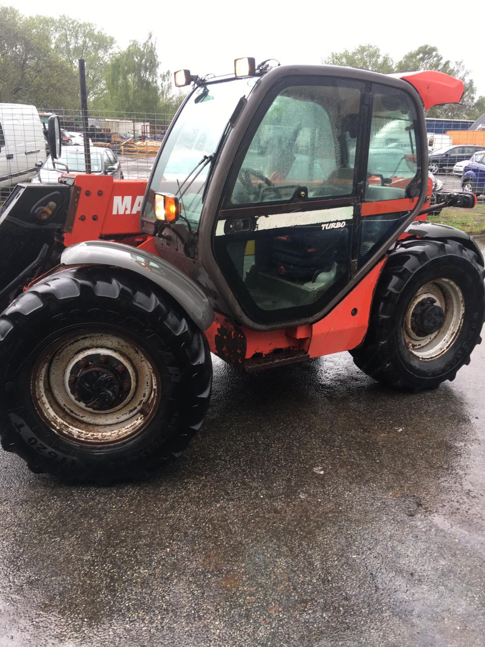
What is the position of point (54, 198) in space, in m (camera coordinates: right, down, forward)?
(-1.13, -0.75, 3.15)

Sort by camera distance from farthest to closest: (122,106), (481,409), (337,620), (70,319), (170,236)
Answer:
(122,106) > (481,409) > (170,236) > (70,319) > (337,620)

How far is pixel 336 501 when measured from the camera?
2.67m

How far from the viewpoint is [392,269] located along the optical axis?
359 centimetres

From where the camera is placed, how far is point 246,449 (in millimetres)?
3111

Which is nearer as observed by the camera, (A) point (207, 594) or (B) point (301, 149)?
(A) point (207, 594)

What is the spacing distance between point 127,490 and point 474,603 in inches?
65.8

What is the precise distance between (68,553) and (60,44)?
79561 mm

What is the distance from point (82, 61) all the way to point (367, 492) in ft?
20.9

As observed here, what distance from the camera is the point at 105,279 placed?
102 inches

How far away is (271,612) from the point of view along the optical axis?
6.66ft

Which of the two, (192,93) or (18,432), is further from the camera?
(192,93)

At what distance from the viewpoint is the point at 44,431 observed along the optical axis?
8.72 ft

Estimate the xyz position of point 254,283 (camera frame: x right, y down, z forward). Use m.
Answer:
(0.07, -0.23, 3.01)

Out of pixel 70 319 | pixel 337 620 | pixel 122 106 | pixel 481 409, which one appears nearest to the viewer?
pixel 337 620

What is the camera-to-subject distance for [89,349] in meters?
2.71

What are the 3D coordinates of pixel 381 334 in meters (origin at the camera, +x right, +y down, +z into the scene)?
(0.95, 0.08, 3.58)

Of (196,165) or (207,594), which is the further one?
(196,165)

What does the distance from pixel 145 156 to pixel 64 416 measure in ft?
22.4

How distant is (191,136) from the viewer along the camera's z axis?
311 centimetres

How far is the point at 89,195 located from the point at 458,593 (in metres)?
2.82

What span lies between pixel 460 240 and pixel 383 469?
6.55 feet

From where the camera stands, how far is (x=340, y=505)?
264cm
